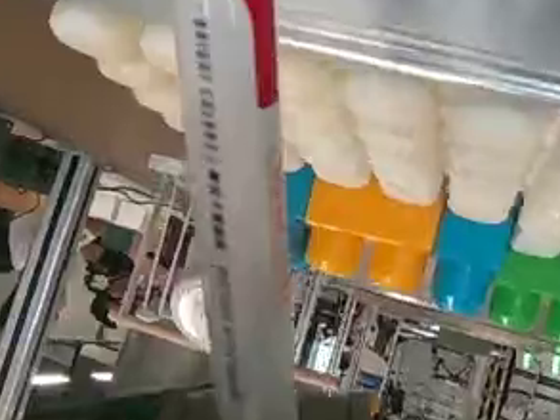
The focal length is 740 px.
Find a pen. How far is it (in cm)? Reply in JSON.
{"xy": [218, 115], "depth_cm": 9.9}
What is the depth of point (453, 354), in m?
4.09
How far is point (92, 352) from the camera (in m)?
5.01
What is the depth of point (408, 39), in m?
0.18
